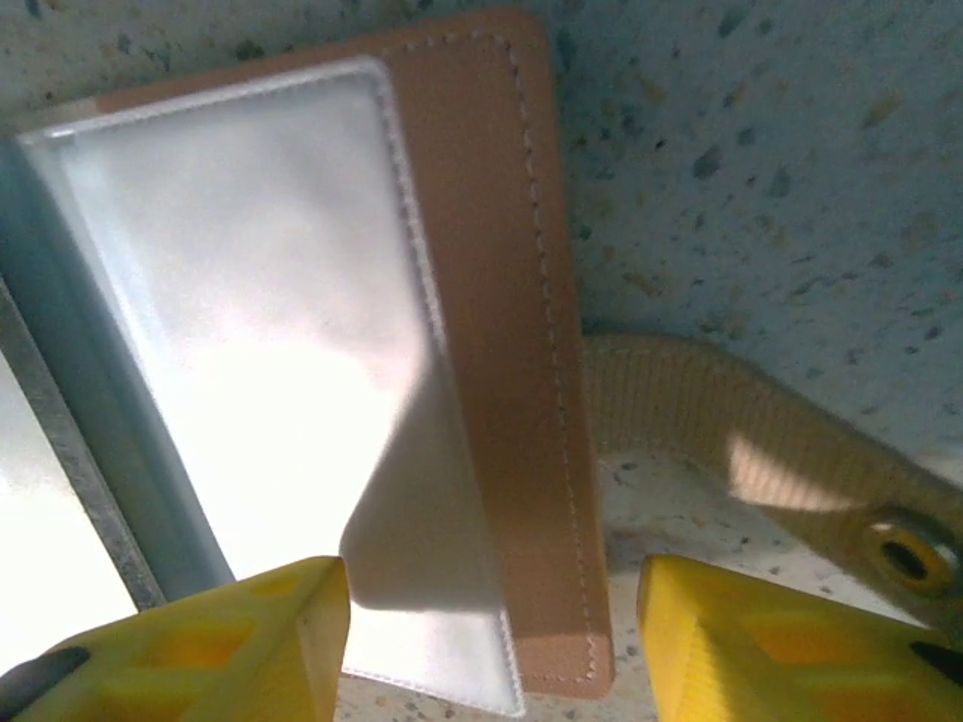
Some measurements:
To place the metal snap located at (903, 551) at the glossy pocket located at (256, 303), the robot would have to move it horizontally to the left in the image.
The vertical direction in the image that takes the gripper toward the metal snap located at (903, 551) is up.
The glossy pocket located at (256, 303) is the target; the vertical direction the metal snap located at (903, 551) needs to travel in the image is up.
